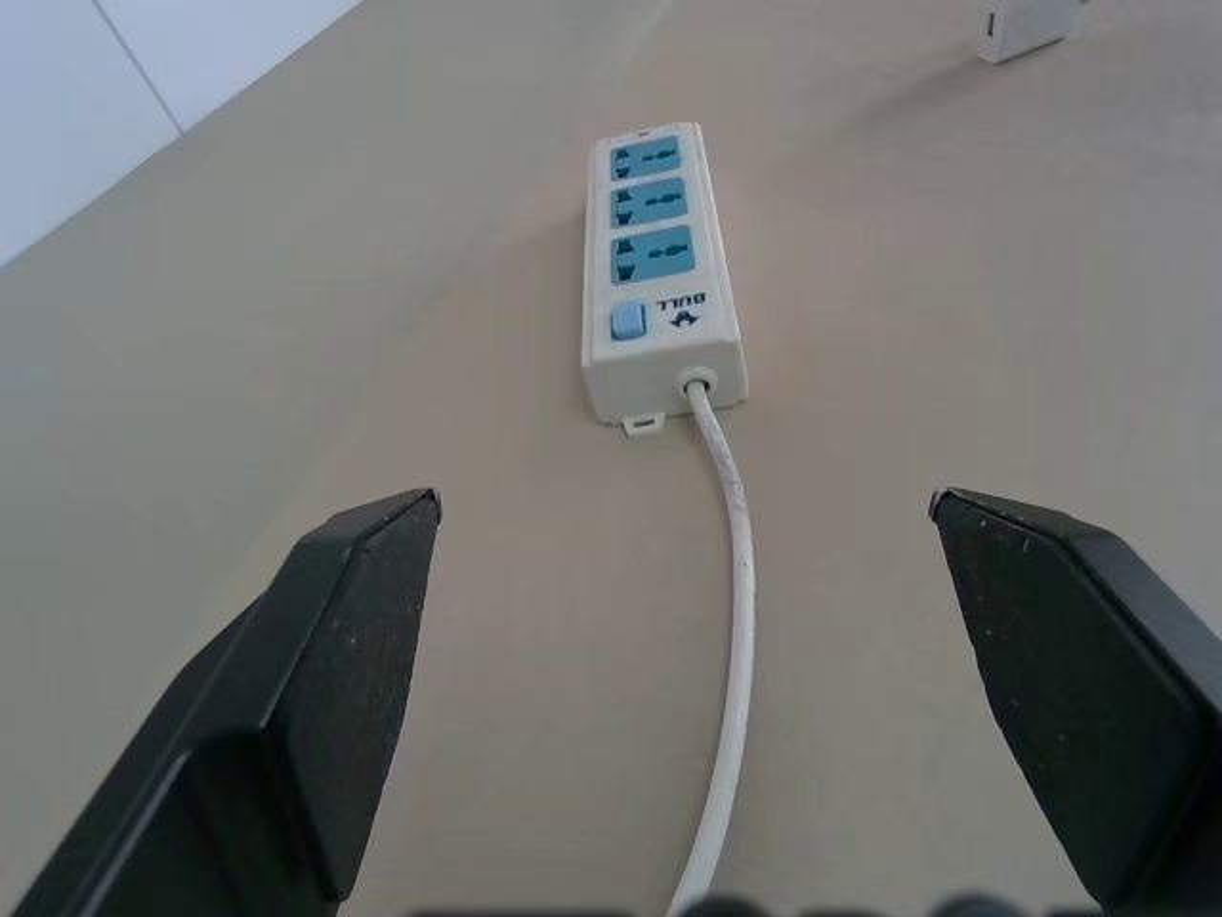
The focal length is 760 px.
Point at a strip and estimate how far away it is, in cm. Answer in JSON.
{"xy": [661, 258], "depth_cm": 28.2}
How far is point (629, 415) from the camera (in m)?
0.274
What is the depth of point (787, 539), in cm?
22.9
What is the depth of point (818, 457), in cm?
25.1
